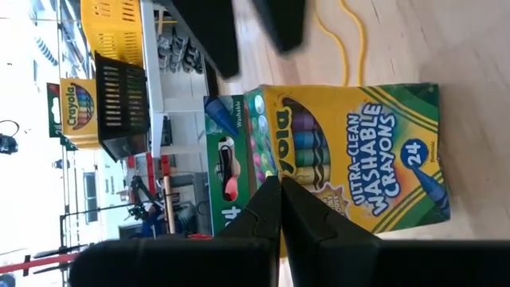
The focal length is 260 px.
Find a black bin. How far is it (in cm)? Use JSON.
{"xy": [121, 80], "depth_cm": 31.0}
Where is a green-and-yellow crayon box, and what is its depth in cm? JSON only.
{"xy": [346, 139], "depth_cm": 11.7}
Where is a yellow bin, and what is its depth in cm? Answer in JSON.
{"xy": [110, 16], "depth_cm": 28.5}
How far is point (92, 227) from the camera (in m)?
3.104
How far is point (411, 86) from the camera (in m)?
0.127
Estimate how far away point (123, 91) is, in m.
0.309
